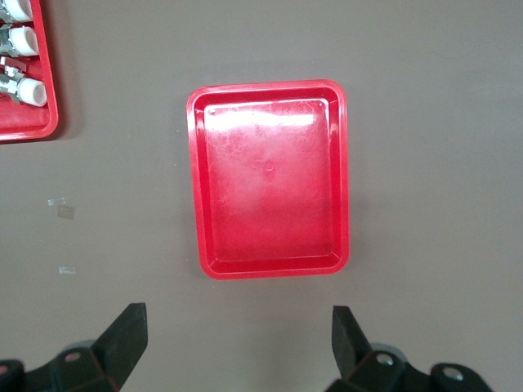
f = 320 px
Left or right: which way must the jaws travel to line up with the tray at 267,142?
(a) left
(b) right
b
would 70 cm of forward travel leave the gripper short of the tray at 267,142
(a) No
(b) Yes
a
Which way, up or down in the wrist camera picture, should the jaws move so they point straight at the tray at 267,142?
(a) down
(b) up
b
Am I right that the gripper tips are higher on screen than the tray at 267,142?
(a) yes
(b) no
b
